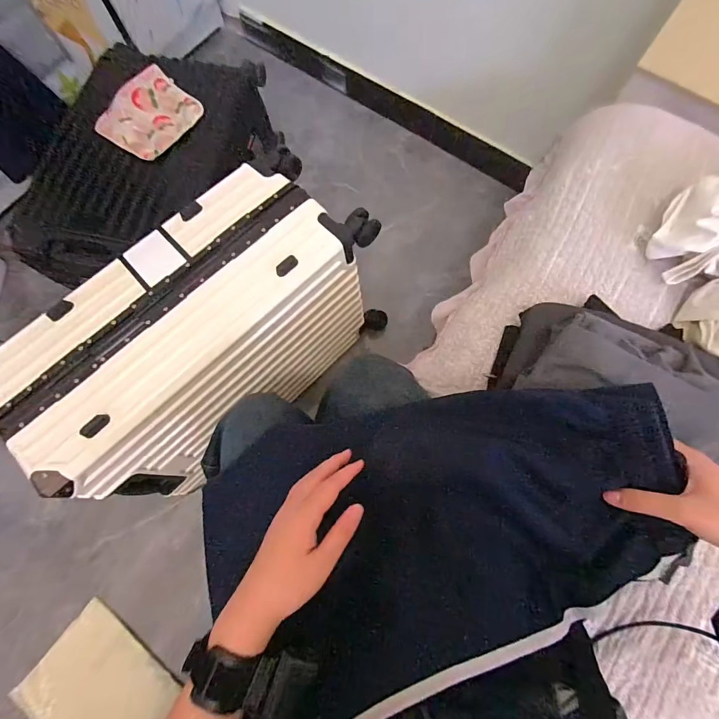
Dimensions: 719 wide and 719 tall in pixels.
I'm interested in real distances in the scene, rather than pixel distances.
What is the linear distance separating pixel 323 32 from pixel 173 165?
1.056 metres

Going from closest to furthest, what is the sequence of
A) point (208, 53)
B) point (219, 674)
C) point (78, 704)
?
point (219, 674) → point (78, 704) → point (208, 53)

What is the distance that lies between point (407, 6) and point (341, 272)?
4.891ft

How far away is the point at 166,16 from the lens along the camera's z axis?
1118mm

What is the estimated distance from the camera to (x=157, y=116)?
870 mm

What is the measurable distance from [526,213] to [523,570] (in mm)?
582

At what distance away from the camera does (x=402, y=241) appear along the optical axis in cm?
107.7

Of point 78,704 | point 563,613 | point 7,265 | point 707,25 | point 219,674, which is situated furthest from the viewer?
point 7,265

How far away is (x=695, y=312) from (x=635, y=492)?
1.225ft

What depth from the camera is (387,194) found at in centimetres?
110.8

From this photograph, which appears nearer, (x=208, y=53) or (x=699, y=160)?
(x=699, y=160)

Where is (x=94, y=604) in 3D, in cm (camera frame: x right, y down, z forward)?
(-62.1, 57.6, 86.4)

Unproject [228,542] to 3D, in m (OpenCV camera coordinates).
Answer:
(-0.150, 0.211, 0.424)

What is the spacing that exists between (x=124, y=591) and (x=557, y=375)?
1.043 m

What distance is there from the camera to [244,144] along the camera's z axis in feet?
3.149

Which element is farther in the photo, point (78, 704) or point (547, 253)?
point (78, 704)

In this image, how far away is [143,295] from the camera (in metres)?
0.592

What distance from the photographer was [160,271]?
60.4 centimetres

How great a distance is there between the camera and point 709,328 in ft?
1.691

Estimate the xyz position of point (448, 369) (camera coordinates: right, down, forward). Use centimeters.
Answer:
(14.0, 1.6, 58.2)

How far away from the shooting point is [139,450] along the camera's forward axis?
1.923ft

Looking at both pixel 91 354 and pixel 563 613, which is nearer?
pixel 563 613

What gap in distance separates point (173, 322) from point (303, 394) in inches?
16.06
